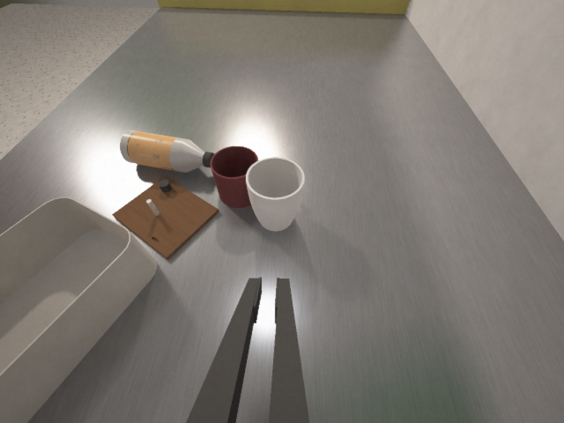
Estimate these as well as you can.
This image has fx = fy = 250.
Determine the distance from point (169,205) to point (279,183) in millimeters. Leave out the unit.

205

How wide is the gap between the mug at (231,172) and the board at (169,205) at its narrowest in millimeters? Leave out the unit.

19

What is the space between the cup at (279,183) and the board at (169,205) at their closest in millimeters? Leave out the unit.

69

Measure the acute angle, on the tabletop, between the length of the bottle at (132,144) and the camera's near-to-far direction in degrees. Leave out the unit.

78

